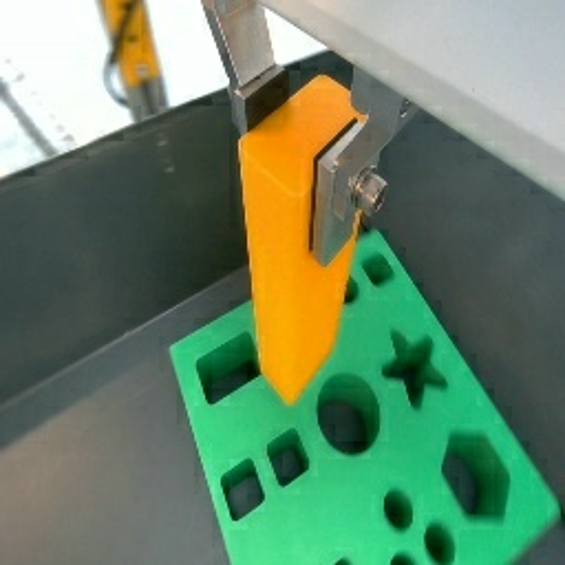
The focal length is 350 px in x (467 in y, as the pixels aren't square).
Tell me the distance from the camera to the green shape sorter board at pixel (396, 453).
roughly 10.6 in
